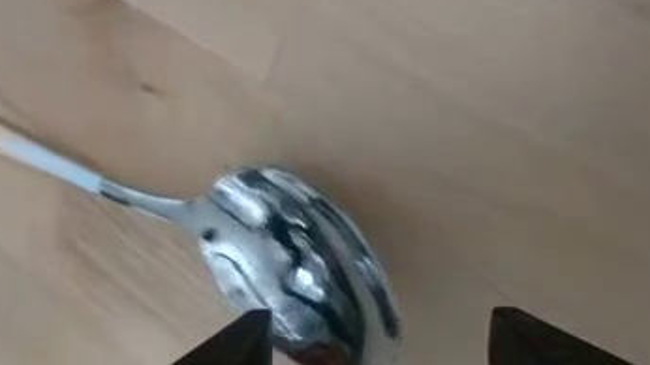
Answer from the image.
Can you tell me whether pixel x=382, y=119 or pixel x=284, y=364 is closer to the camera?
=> pixel x=382, y=119
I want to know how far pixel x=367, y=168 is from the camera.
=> 0.137 m
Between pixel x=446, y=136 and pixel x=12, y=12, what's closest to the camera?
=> pixel x=446, y=136
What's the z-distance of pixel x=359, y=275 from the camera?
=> 0.125 m
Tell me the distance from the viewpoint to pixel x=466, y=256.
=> 0.130 m
